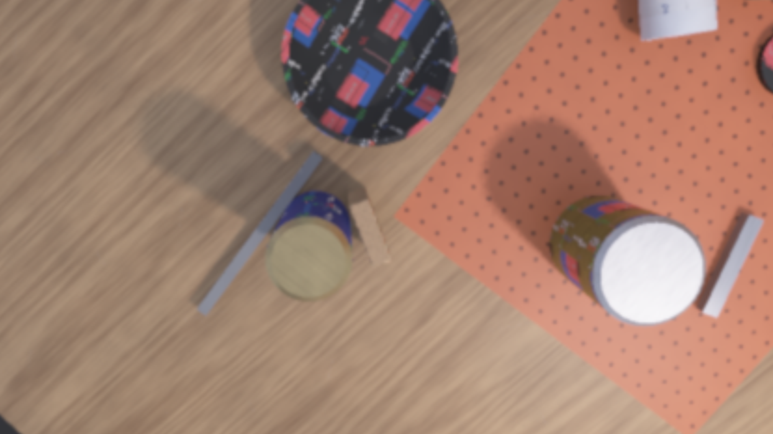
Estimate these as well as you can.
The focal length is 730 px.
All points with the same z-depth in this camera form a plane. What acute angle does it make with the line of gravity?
about 80 degrees

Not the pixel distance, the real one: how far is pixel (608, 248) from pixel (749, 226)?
about 17.5 cm

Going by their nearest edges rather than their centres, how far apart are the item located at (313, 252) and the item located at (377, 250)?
about 0.5 cm

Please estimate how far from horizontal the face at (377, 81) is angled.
about 0 degrees

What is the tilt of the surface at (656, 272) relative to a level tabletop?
about 0 degrees

